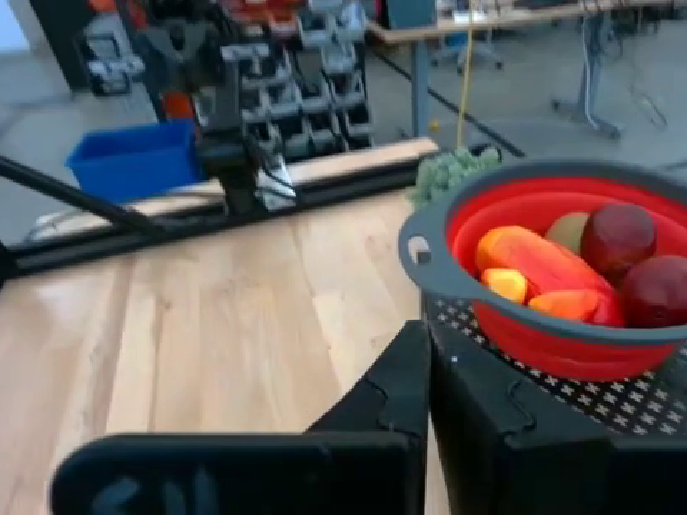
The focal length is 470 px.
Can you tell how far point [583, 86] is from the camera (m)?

The depth is 2.765 m.

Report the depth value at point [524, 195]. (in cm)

Approximately 37.2 cm.

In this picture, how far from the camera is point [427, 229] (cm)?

That's 30.7 cm.

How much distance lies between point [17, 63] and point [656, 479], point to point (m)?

About 5.842 m.

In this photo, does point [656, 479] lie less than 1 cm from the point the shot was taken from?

Nope.

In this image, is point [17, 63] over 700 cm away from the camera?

Nope.

